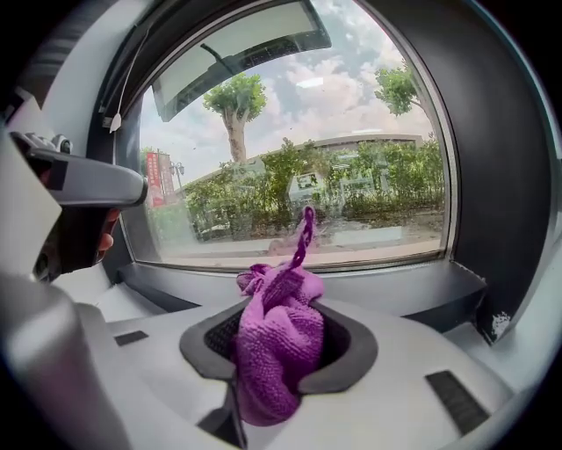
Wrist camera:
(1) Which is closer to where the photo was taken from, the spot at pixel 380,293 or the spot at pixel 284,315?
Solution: spot at pixel 284,315
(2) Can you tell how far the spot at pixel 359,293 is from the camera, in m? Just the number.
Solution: 0.115
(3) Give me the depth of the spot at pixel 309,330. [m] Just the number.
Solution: 0.069
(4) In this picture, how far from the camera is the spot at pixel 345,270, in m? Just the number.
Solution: 0.151
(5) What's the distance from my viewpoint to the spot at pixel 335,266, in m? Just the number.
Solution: 0.158
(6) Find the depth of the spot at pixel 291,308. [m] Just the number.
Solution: 0.081
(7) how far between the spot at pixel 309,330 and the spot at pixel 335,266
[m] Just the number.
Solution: 0.104
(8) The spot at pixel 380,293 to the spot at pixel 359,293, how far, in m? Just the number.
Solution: 0.021
